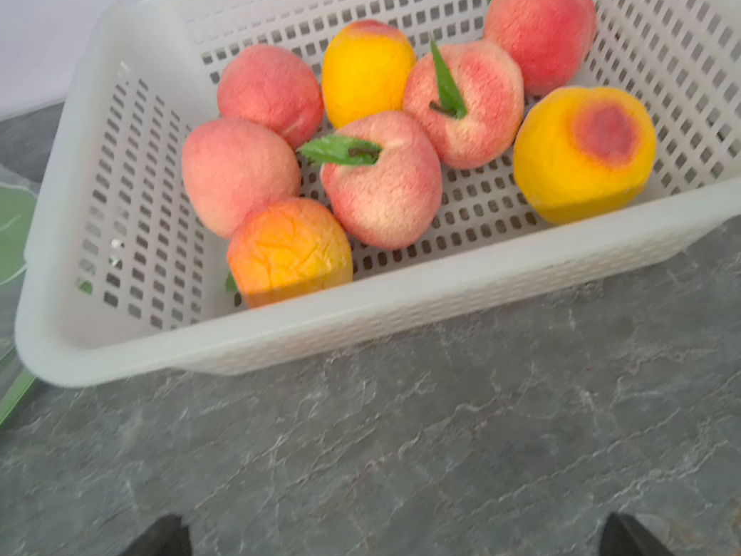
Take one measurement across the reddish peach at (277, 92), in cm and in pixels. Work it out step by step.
Real size ≈ 6.7 cm
Edge pixels: (225, 69), (323, 112)
Apparent size = √((323 - 225)² + (112 - 69)²) = 107 px
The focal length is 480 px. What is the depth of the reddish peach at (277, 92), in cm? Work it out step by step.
Distance = focal length · real size / apparent size = 480 · 6.7 / 107 = 30.1 cm
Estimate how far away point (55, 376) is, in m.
0.183
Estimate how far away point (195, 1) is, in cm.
31.9
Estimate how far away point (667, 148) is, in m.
0.279
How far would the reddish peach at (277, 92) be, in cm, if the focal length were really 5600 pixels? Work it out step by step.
Distance = focal length · real size / apparent size = 5600 · 6.7 / 107 = 350.7 cm
